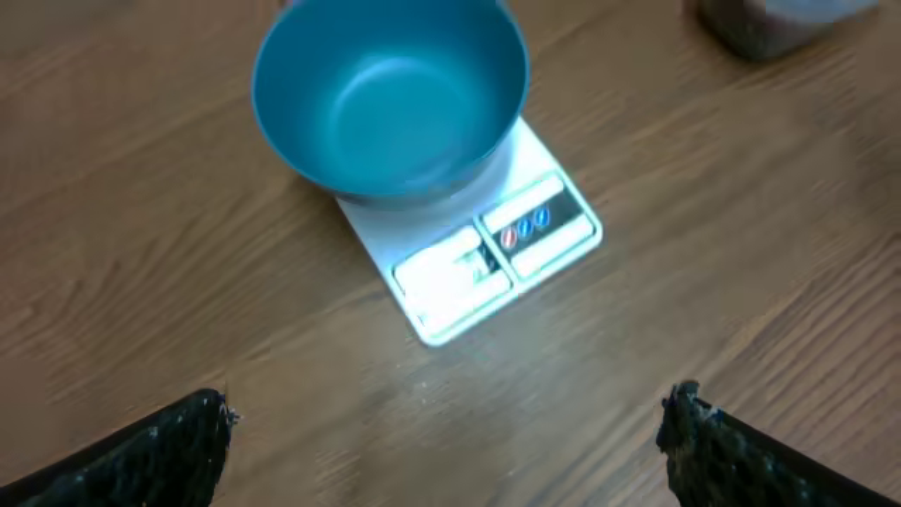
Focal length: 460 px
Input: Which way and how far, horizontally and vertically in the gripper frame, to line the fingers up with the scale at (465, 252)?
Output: Right by 0.9 cm, down by 6.9 cm.
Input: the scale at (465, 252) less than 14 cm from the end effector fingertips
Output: No.
